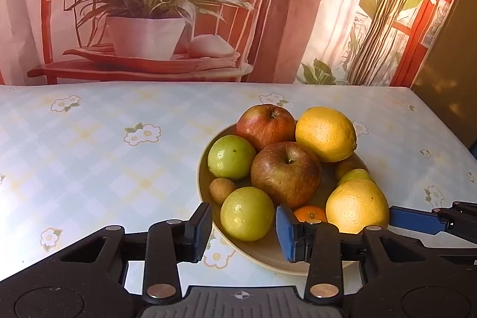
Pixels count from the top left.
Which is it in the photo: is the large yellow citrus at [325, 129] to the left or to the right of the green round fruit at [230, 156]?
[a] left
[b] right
[b] right
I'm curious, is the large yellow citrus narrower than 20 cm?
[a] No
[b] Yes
[b] Yes
